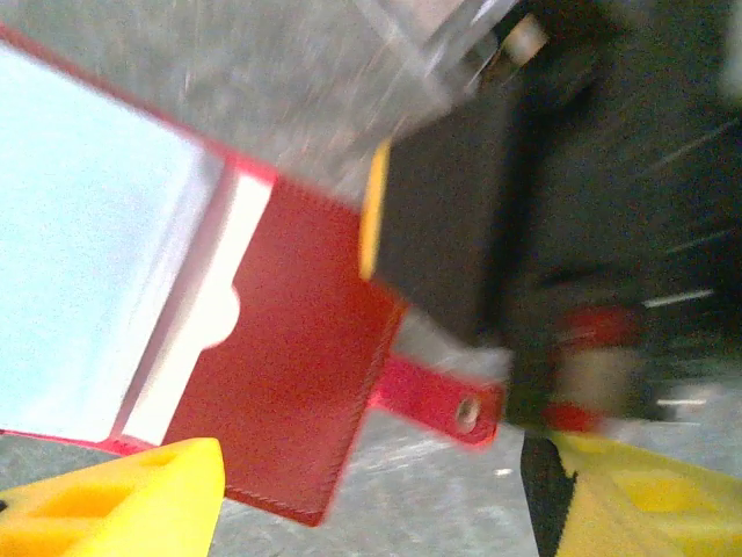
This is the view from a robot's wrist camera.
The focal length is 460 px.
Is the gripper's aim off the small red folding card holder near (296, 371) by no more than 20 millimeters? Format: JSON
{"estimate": false}
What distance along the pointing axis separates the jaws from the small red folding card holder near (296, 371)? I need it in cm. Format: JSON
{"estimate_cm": 6.0}
